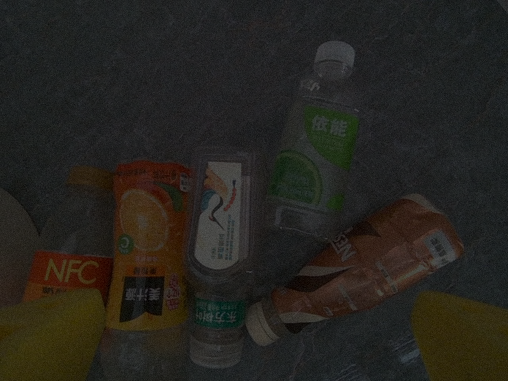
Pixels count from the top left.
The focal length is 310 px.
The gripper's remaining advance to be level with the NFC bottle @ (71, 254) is 0.121 meters.
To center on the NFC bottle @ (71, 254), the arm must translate left.
